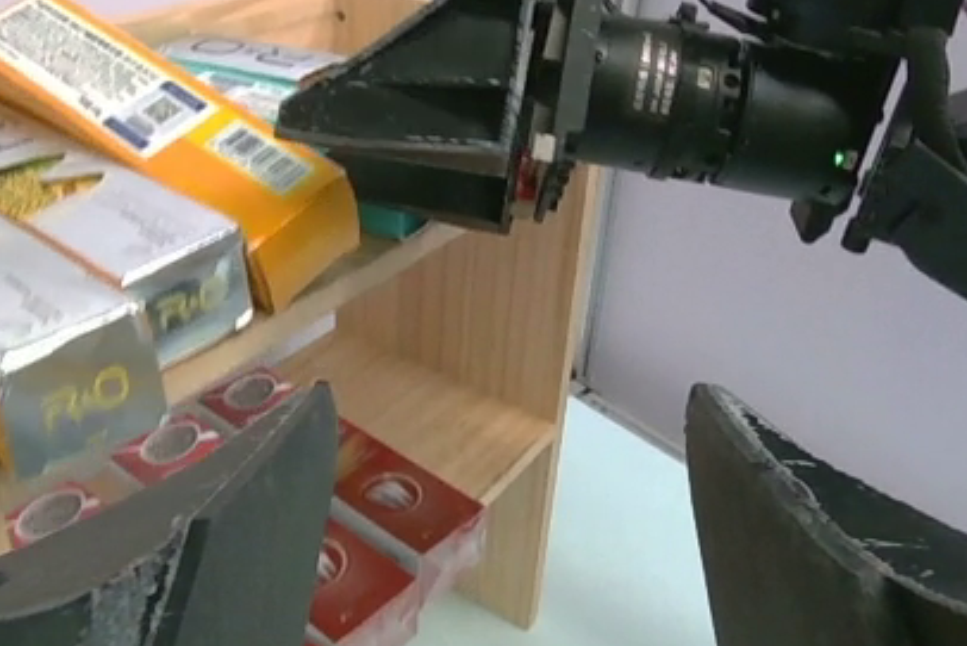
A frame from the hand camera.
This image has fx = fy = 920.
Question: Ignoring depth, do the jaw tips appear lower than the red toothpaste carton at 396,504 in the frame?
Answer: No.

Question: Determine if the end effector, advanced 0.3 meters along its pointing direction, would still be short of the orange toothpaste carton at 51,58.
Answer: No.

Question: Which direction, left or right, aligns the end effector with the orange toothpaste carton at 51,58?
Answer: Left.

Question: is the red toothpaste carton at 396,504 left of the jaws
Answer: Yes.

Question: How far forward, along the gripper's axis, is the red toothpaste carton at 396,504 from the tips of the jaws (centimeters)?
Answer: 14.9 centimeters.

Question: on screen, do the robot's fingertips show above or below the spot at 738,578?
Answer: Above.

